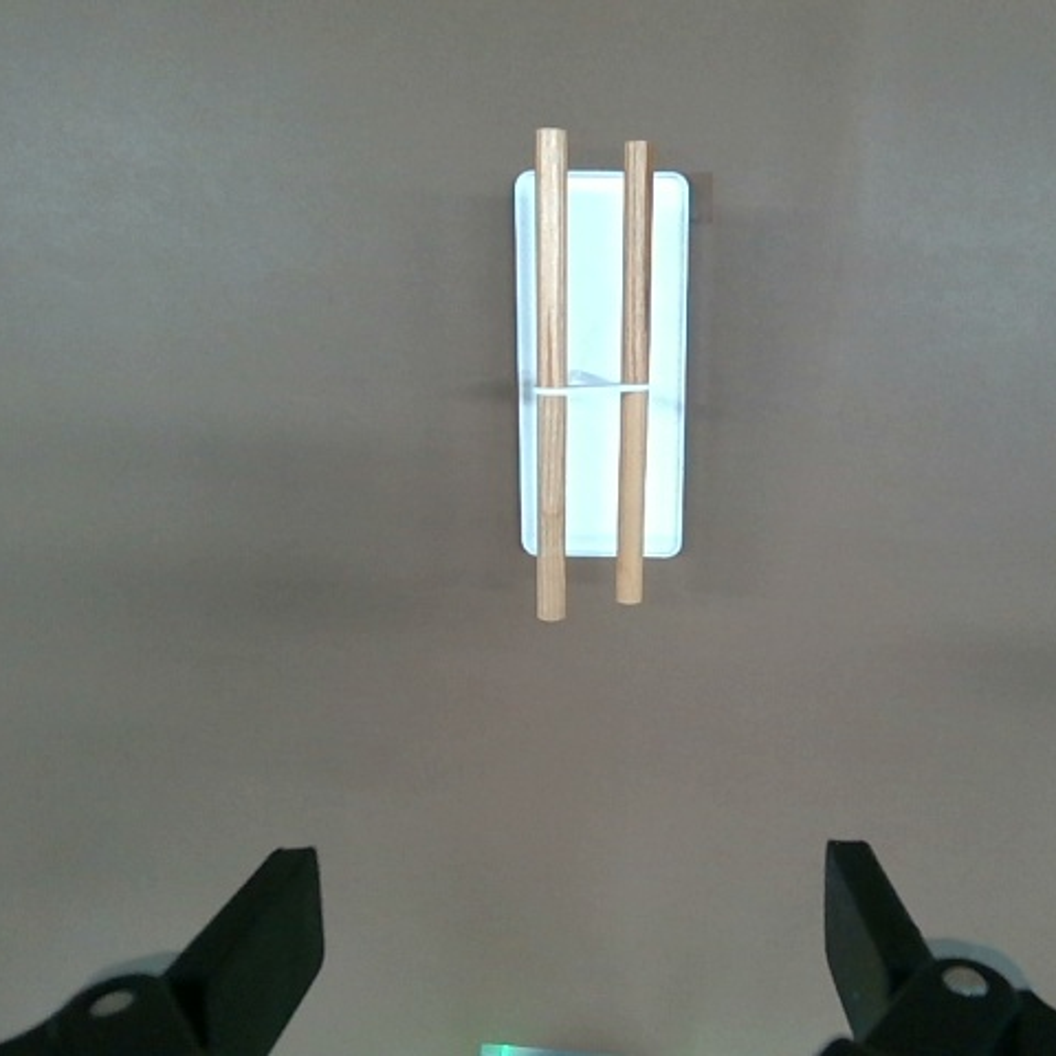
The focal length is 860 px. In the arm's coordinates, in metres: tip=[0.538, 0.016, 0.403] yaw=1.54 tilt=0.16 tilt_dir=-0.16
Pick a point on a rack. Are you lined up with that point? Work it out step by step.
Rack: at (592, 287)
Going straight down, the gripper lands at: (624, 512)
Gap right in the image ≈ -0.020 m
Gap up in the image ≈ 0.122 m
Image right, in the arm's axes = (cos(yaw), sin(yaw)) = (cos(1.54), sin(1.54)) = (0.031, 1.000)
Image up, in the arm's axes = (-sin(yaw), cos(yaw)) = (-1.000, 0.031)
Move = gap right × image right + gap up × image up = -0.020 × (0.031, 1.000) + 0.122 × (-1.000, 0.031) = (-0.123, -0.016) m
Goal = tip + move = (0.538, 0.016) + (-0.123, -0.016) = (0.415, 0.000) m
Distance to move = √((-0.123)² + (-0.016)²) = 0.124 m
Lined up (within 0.02 m)? 0.124 ≥ 0.02, so no
